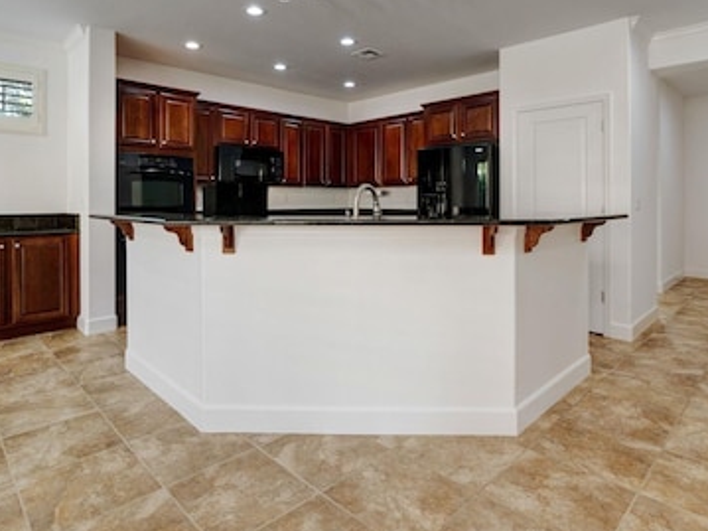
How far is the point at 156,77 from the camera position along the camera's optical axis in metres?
4.71

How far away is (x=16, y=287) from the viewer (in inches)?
149

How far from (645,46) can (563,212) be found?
1608mm

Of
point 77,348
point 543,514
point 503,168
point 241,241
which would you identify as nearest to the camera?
point 543,514

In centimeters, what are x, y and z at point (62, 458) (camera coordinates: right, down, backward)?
(-132, 85, -214)

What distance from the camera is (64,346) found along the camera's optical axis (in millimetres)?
3685

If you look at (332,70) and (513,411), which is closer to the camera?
(513,411)

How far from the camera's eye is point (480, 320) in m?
2.34

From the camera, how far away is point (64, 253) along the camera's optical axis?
4004 millimetres

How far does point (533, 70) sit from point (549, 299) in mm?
2533

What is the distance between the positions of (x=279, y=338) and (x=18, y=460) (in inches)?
49.5

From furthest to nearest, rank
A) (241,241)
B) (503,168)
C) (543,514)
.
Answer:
(503,168)
(241,241)
(543,514)

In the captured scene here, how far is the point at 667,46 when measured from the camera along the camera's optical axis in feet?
12.9

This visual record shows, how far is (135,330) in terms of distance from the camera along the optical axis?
124 inches

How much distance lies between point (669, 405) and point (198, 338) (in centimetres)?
261

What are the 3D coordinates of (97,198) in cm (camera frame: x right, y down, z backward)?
(-221, -60, -379)

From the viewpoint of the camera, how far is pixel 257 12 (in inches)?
130

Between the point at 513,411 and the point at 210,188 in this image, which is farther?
the point at 210,188

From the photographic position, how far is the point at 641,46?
3827 mm

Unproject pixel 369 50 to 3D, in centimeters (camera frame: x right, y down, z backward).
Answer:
(14, -212, -424)

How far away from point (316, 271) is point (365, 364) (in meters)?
0.52

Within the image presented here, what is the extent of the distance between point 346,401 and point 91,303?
8.92ft

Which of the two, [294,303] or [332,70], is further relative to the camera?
[332,70]
